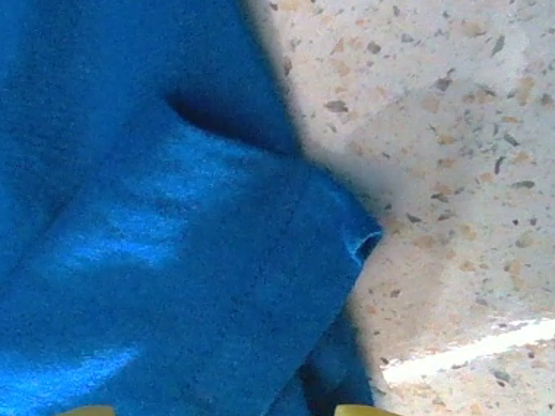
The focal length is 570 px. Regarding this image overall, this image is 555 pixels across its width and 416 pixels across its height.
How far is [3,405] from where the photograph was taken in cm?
16.2

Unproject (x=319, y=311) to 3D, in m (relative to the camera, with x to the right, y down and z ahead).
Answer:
(0.009, 0.023, 0.127)

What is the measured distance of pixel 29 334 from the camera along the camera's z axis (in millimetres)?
150

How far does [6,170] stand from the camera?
15.0 centimetres

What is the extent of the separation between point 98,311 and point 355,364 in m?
0.065

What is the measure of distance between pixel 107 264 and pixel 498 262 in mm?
87

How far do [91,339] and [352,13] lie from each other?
0.101 metres

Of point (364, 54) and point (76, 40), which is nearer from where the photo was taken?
point (364, 54)

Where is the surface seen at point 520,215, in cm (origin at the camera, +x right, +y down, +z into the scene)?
(4.5, 0.1, 11.1)

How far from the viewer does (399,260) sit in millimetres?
124

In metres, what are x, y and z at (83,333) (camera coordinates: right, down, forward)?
(-0.051, 0.033, 0.145)

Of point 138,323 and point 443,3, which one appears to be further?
point 138,323

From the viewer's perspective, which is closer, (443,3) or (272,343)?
(443,3)

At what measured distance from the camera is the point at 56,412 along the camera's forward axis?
15.6 centimetres

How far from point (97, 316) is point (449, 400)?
8.6 cm

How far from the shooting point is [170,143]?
0.401 ft

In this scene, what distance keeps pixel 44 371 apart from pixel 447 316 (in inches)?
4.19

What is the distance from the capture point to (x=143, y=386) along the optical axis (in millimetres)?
144

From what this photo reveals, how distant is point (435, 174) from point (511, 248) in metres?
0.020

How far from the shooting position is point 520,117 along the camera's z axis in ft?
0.348

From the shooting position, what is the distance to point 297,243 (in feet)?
0.406
